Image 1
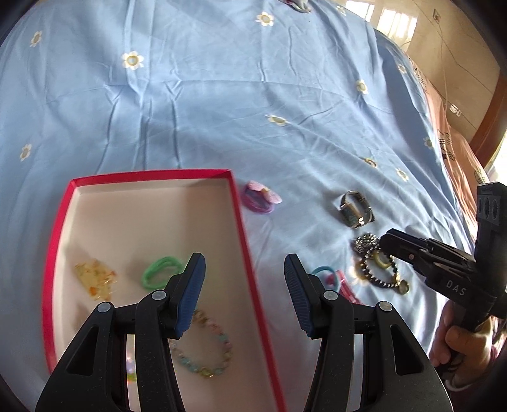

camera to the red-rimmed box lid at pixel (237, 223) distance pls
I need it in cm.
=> 20.1 cm
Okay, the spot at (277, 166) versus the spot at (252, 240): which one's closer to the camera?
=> the spot at (252, 240)
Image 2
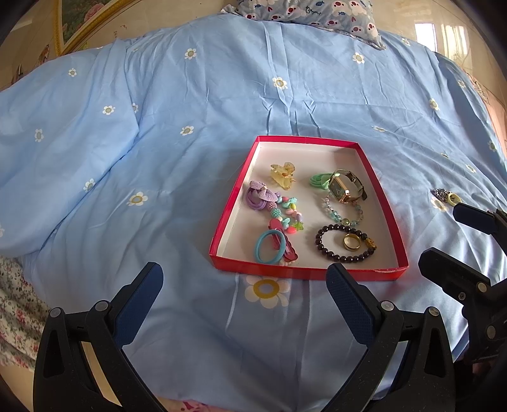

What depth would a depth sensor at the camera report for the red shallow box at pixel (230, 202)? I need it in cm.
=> 25.3 cm
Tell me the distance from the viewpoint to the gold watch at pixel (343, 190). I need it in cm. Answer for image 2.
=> 24.3 cm
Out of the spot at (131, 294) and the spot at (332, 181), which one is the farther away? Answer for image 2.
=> the spot at (332, 181)
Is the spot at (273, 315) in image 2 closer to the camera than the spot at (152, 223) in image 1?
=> yes
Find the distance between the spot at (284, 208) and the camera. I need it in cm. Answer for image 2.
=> 26.2 cm
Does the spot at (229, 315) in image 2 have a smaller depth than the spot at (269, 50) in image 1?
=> yes
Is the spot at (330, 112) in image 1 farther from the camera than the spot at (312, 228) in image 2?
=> yes
